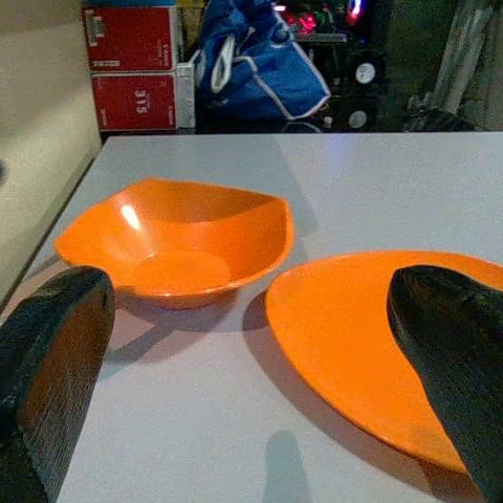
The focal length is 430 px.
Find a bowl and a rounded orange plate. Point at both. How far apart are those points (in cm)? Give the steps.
Bowl: at (176, 245), depth ≈ 42.1 cm
Rounded orange plate: at (316, 337), depth ≈ 30.2 cm
Offset across the image ≈ 13.0 cm
Depth offset = 42.1 − 30.2 = 11.9 cm
Total distance = √(offset across the image² + depth offset²) = √(13.0² + 11.9²) = 17.6 cm
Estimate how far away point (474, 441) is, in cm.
7.4
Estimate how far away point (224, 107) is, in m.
0.859
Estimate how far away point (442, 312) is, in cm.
8.0
